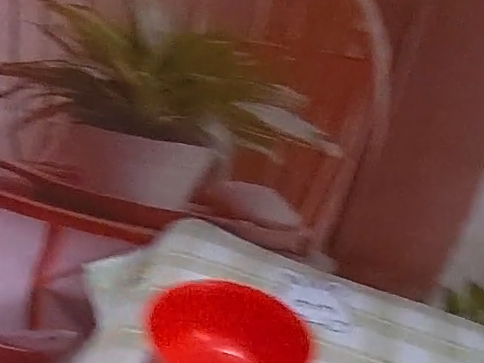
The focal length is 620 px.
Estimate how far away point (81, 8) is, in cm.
57.6
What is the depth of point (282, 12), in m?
0.539
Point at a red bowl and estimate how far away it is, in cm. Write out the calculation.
Pixel: (225, 340)
Endpoints: (152, 347), (311, 347)
Size in pixels = 311 - 152 = 159 px
Actual size ≈ 11.3 cm
Distance = focal length · actual size / size in pixels = 620 · 11.3 / 159 = 44.1 cm
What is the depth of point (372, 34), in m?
0.523
